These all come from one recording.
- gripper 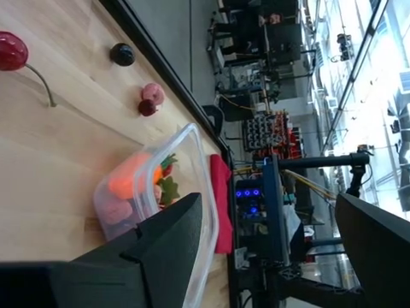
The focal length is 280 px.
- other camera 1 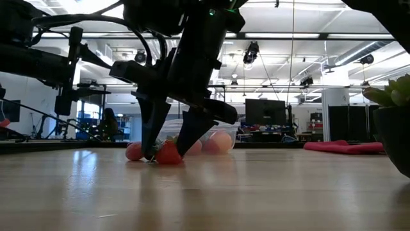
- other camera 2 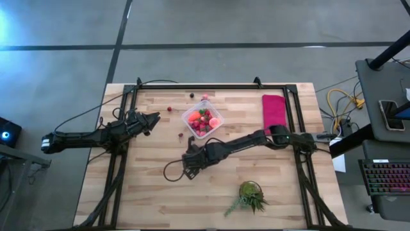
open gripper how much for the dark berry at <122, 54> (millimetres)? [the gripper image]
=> 26
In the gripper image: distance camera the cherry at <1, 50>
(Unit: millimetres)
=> 171
